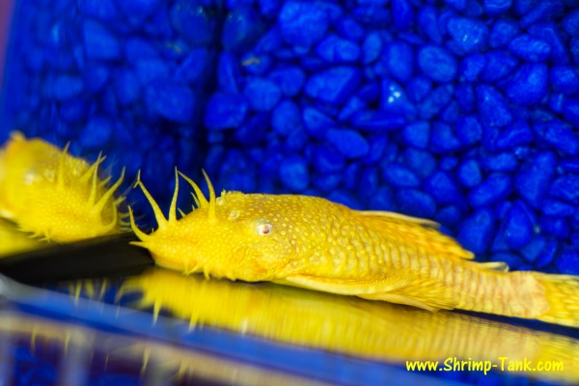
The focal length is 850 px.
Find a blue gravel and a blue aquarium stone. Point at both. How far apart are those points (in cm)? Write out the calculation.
Blue gravel: at (437, 64), depth ≈ 19.6 cm
Blue aquarium stone: at (536, 178), depth ≈ 19.2 cm
Gap in the image plane ≈ 3.4 cm
Depth gap = 19.6 − 19.2 = 0.4 cm
Straight-line distance = √(gap in the image plane² + depth gap²) = √(3.4² + 0.4²) = 3.4 cm
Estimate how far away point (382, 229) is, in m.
0.19
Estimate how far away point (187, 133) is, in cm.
20.9
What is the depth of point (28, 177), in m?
0.17
